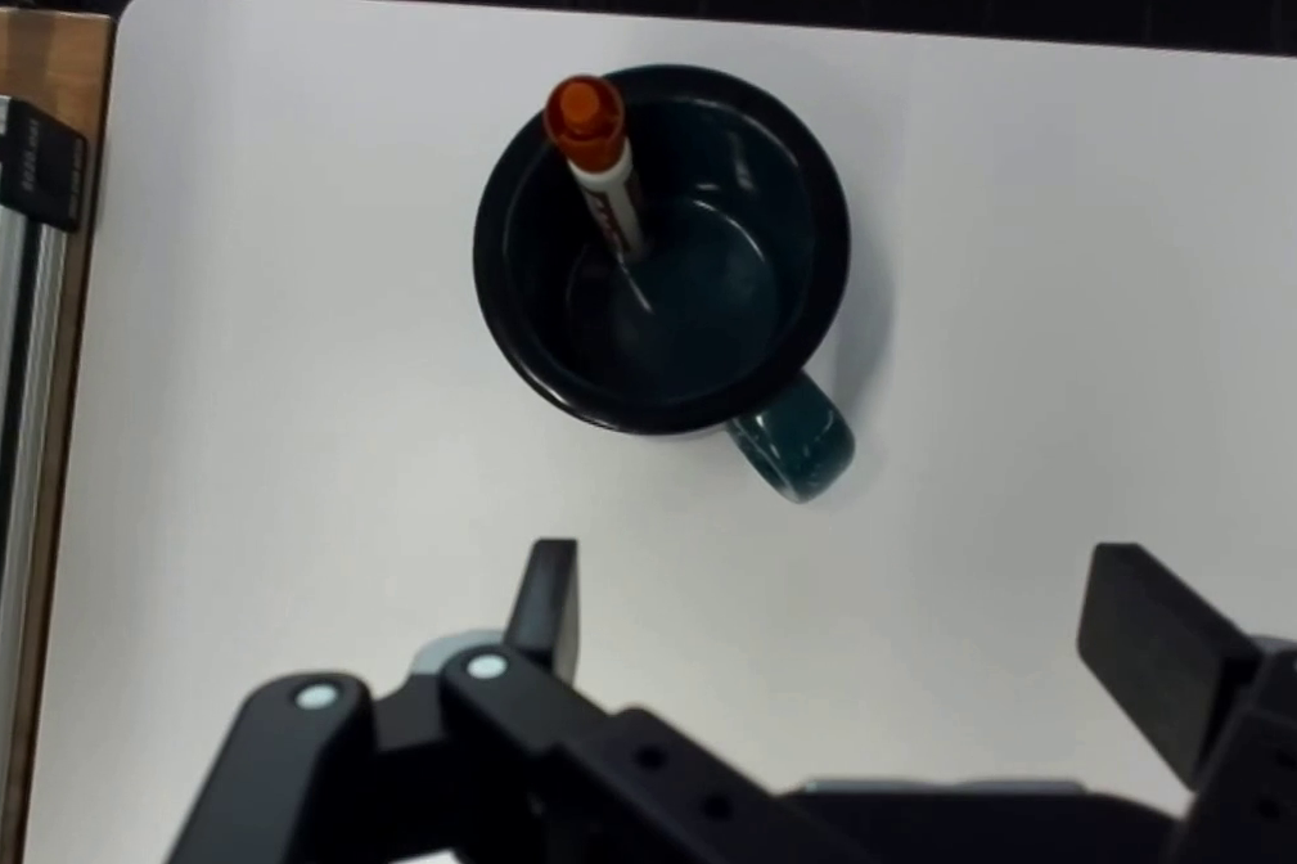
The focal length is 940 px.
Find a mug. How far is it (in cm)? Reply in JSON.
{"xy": [663, 342], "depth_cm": 34.0}
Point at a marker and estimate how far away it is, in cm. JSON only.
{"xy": [584, 117], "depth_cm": 22.0}
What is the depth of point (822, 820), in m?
0.081
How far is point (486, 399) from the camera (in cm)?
35.4
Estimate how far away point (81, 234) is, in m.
0.361
